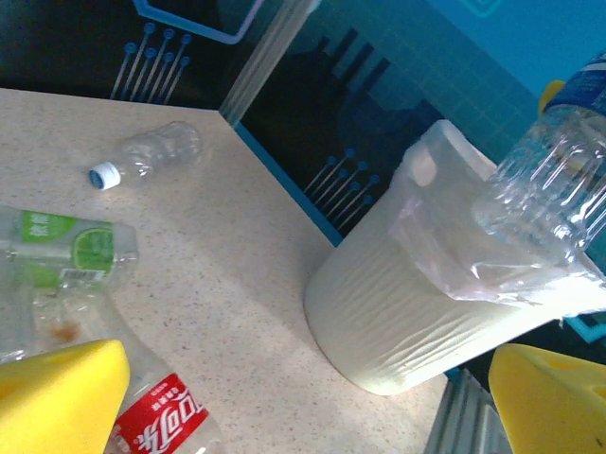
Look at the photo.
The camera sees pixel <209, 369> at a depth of 38.4 centimeters.
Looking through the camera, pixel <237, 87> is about 80.2 centimeters away.
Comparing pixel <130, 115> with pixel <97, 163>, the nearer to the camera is pixel <97, 163>.
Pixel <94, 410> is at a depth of 8.1 centimeters.
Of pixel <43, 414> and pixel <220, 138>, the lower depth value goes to pixel <43, 414>.
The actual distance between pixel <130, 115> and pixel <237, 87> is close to 27.7 centimeters.
